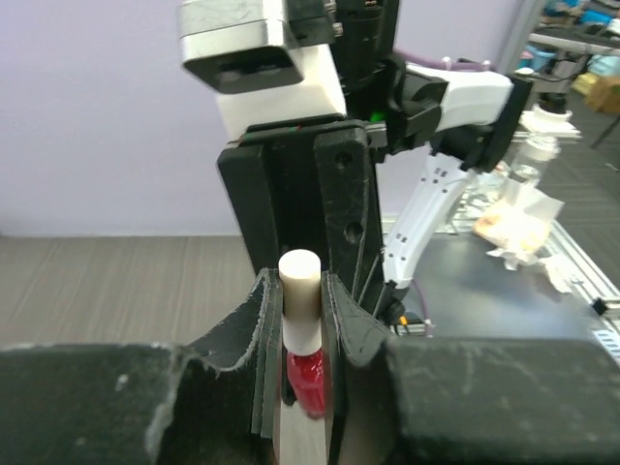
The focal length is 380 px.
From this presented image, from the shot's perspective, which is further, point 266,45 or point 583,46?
point 583,46

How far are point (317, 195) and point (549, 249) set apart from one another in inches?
33.31

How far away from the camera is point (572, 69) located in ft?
2.65

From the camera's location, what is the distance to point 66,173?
0.74 m

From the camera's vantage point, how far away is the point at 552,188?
2728 millimetres

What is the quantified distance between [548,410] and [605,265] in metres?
2.68

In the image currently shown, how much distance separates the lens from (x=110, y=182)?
0.76 metres

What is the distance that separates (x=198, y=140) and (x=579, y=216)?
2.66 m

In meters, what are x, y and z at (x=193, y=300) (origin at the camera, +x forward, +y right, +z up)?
(0.685, -0.212, -0.119)

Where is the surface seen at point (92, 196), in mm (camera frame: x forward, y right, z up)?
(778, -451, 79)

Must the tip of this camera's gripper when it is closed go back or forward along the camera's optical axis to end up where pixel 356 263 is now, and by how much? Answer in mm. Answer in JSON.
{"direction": "forward", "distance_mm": 27}

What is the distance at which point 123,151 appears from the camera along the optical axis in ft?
2.37

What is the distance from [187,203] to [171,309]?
9.73 inches

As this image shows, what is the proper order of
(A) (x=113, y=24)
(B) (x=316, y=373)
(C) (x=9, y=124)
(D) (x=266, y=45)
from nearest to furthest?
(D) (x=266, y=45)
(B) (x=316, y=373)
(A) (x=113, y=24)
(C) (x=9, y=124)

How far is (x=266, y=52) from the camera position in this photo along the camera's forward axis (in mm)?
144

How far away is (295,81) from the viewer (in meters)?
0.17

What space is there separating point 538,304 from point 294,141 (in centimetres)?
74.1

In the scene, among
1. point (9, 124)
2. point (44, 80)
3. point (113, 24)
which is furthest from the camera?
point (9, 124)

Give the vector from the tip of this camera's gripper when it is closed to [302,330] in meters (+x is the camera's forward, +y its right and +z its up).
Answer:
(-0.005, 0.000, -0.018)

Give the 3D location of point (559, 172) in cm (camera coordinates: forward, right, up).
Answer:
(290.4, 191.7, 47.6)

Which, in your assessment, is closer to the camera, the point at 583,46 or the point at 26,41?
the point at 26,41

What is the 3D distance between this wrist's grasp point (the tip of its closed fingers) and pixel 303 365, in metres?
0.04

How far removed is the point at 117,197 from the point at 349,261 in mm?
745

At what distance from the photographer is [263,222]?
18.4 centimetres

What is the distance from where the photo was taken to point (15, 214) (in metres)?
0.79

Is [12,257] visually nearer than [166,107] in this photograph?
No

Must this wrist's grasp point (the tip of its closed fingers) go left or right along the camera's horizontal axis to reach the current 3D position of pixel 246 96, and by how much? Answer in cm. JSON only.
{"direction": "left", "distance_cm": 2.8}
